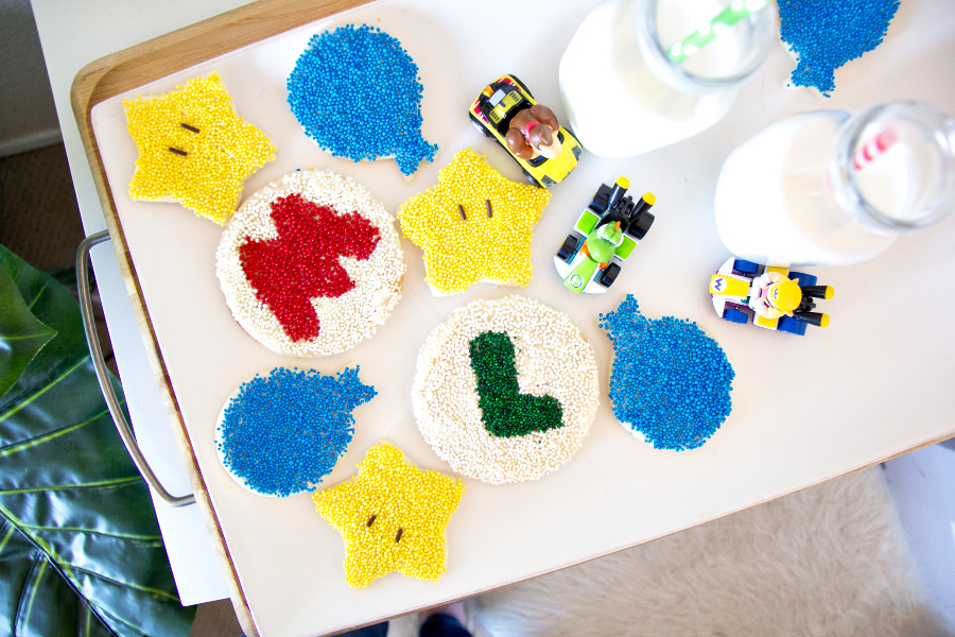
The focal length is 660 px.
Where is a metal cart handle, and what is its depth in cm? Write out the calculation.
Position in the image: (104, 375)
Opposite edges: (81, 243), (166, 502)
Apparent size = sqrt((166 - 81)^2 + (502 - 243)^2) = 273 px
Real size: about 12.5 cm
Distance from the camera = focal length * real size / apparent size = 660 * 12.5 / 273 = 30.2 cm
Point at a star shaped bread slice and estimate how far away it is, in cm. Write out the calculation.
Position in the image: (194, 148)
Opposite edges: (123, 100), (241, 186)
Apparent size = sqrt((241 - 123)^2 + (186 - 100)^2) = 146 px
Real size: about 6.6 cm
Distance from the camera = focal length * real size / apparent size = 660 * 6.6 / 146 = 29.8 cm
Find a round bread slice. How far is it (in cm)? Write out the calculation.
Position in the image: (505, 401)
Opposite edges: (441, 457), (569, 319)
Apparent size = sqrt((569 - 441)^2 + (457 - 319)^2) = 188 px
Real size: about 8.8 cm
Distance from the camera = focal length * real size / apparent size = 660 * 8.8 / 188 = 30.9 cm
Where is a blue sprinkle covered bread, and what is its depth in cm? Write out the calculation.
Position in the image: (289, 429)
Opposite edges: (225, 467), (365, 384)
Apparent size = sqrt((365 - 225)^2 + (467 - 384)^2) = 163 px
Real size: about 7.4 cm
Distance from the camera = focal length * real size / apparent size = 660 * 7.4 / 163 = 30.0 cm
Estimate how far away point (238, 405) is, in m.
0.300
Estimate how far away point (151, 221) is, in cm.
30.1
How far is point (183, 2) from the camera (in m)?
0.320
